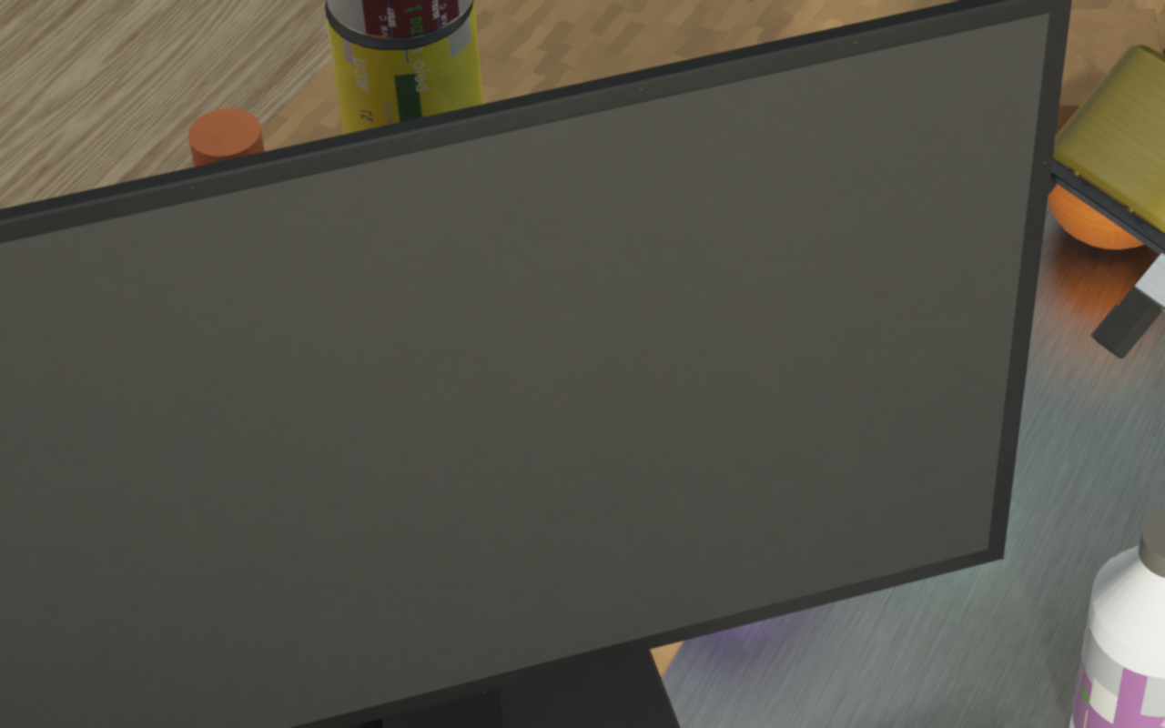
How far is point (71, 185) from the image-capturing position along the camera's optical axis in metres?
2.890

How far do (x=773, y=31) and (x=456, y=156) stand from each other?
2.264 feet

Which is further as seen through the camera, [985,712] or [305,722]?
[985,712]

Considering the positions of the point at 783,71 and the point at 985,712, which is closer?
the point at 783,71

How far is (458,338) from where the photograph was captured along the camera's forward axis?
3.218 ft

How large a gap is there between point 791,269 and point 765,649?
29.5 centimetres

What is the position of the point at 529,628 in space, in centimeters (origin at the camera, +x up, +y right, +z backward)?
(-11.6, -2.3, -111.9)

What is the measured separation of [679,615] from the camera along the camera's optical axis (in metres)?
1.143

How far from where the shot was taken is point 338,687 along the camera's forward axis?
111.0cm

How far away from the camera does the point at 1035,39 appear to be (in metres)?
0.956

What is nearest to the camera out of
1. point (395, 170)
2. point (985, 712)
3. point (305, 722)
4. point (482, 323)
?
point (395, 170)

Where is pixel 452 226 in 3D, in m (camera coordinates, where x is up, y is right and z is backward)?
(0.051, -0.048, -0.939)

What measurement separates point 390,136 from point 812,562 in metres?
0.341

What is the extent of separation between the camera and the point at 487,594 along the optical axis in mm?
1094

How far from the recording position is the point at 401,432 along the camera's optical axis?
1009mm

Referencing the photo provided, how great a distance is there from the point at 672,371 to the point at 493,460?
8.1cm

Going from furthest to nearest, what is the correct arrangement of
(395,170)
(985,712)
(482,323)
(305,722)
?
(985,712), (305,722), (482,323), (395,170)

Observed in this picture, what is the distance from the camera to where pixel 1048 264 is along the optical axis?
1.420m

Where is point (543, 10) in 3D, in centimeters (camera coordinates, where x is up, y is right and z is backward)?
(22.2, -2.4, -159.7)

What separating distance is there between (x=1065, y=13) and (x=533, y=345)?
239 millimetres

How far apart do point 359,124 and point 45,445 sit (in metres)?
0.254

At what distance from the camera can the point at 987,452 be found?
3.687 ft
